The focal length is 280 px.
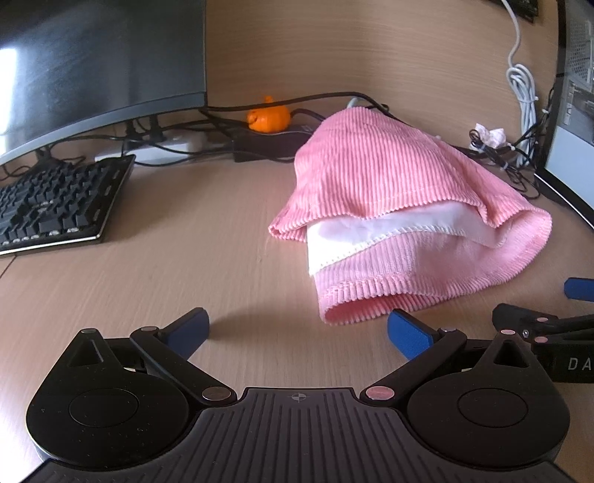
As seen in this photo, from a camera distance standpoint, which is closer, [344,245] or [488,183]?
[344,245]

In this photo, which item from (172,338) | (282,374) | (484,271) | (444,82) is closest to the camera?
(172,338)

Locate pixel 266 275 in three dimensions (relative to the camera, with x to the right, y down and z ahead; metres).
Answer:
(-0.020, 0.020, 0.186)

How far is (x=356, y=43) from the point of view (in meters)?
0.303

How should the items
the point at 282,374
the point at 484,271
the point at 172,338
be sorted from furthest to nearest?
the point at 484,271 > the point at 282,374 > the point at 172,338

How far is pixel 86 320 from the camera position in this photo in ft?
0.477

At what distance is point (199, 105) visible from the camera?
0.240m

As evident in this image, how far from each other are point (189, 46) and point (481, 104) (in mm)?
422

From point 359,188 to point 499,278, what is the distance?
0.123 metres

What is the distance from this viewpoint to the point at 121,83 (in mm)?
221

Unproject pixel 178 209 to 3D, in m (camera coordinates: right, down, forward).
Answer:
(-0.114, -0.036, 0.252)

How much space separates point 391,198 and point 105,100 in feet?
1.029

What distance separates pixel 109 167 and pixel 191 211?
0.114 metres

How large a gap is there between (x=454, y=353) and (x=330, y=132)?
209mm

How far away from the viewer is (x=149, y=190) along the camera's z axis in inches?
11.21

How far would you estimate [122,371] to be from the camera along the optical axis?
62mm

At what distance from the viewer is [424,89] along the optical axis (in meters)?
0.335

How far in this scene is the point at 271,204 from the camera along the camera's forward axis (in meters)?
0.257

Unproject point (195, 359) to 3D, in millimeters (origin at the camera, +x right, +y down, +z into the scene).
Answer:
(-54, 61, 135)

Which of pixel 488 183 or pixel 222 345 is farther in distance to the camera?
pixel 488 183

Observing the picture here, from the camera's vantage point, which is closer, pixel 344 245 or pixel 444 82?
pixel 344 245

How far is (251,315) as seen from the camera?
0.160 m

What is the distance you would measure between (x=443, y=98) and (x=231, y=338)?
0.424 metres
